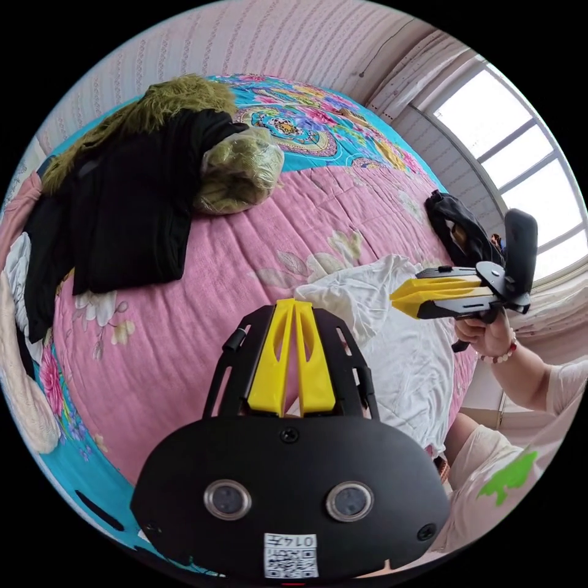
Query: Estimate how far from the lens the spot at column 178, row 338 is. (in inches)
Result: 6.8 in, roughly.
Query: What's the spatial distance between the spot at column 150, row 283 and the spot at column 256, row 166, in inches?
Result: Best guess: 7.9 in.
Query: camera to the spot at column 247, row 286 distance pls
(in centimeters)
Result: 21.6 cm.
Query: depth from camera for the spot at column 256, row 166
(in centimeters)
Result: The spot at column 256, row 166 sits about 17.7 cm away.
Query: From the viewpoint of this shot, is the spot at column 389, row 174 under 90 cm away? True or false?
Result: true
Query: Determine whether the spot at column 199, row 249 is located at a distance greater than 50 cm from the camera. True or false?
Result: false
